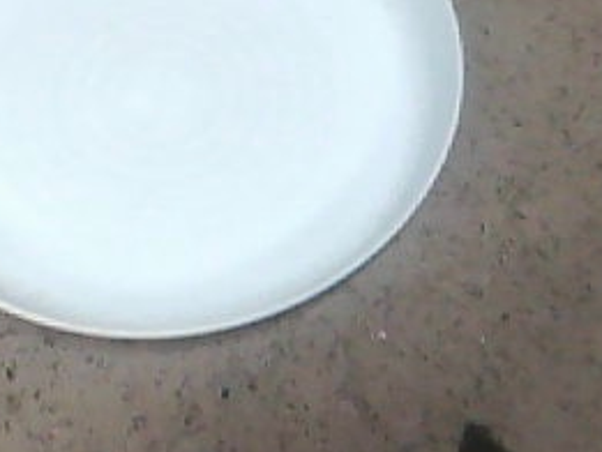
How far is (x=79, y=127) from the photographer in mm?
348

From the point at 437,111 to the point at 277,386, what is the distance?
0.10 metres

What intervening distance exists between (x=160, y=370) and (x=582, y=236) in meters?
0.13

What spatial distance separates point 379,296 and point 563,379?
55 mm

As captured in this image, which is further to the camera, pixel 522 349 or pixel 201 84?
pixel 201 84

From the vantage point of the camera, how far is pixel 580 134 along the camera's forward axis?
35.7 centimetres

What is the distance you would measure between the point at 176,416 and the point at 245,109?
0.329 feet

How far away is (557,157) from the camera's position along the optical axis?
0.35 metres

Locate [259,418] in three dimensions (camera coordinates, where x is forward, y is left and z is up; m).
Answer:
(0.310, 0.011, -0.053)

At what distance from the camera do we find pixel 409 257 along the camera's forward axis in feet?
1.10

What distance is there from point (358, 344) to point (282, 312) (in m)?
0.02

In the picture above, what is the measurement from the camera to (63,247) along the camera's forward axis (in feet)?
1.07

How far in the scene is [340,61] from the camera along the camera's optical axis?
362 millimetres

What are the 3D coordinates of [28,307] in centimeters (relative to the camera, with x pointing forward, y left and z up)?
(30.4, 7.4, -2.2)

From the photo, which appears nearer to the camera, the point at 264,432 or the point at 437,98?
the point at 264,432

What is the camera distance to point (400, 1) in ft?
1.19

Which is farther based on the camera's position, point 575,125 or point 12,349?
point 575,125

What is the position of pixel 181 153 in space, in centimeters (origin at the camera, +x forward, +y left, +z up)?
(34.5, 3.7, 2.2)

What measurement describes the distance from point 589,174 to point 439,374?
0.263 feet

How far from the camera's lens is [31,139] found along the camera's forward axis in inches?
13.60

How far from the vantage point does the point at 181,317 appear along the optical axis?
31.4cm
